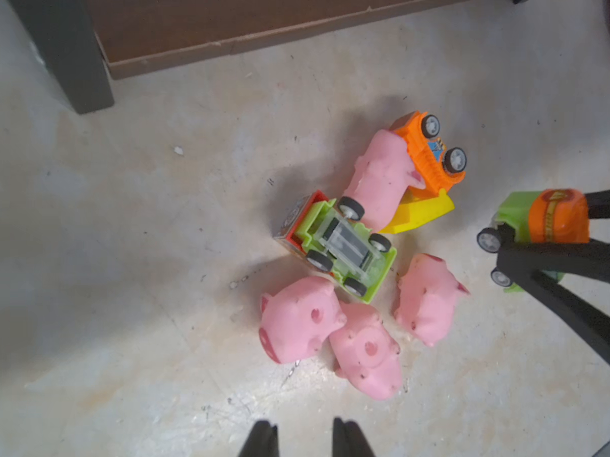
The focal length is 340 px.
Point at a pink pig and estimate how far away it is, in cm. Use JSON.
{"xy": [366, 349], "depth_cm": 17.0}
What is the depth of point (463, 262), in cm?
22.5
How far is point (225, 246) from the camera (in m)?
0.162
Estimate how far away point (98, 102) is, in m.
0.130
